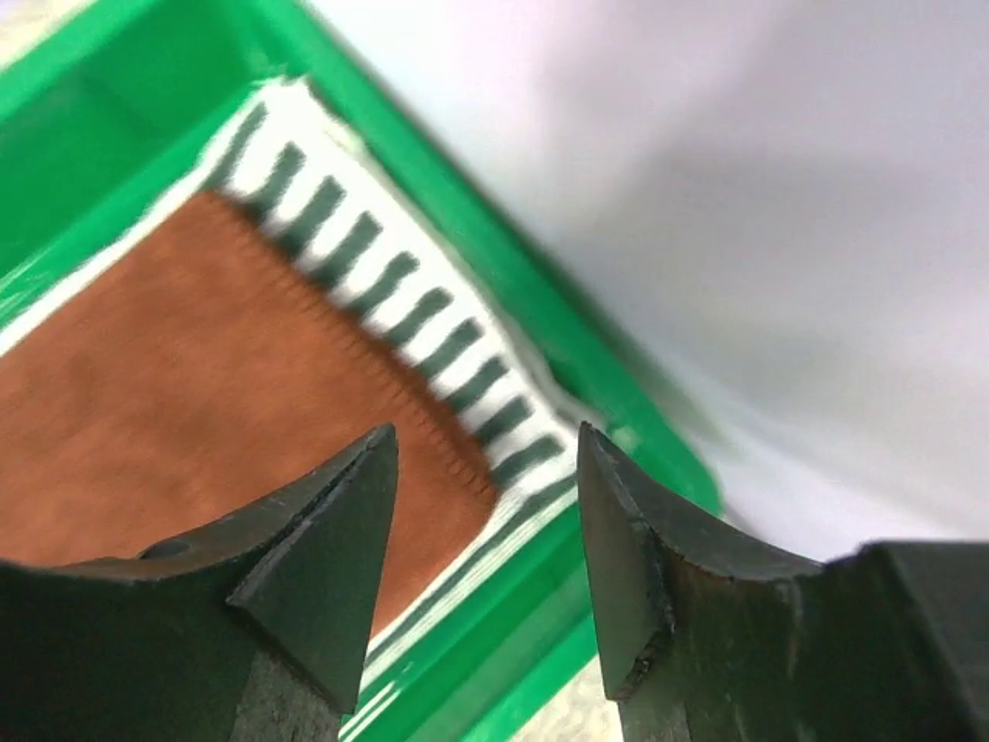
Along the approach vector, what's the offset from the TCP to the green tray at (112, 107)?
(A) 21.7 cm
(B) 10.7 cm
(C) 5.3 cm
B
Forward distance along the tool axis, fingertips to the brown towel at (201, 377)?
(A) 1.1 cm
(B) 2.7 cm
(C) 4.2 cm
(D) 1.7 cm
C
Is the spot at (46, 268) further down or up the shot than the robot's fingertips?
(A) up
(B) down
A
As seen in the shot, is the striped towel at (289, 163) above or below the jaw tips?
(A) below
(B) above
B
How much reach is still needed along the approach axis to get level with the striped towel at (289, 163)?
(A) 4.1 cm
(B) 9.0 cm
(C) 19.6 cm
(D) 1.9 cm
B
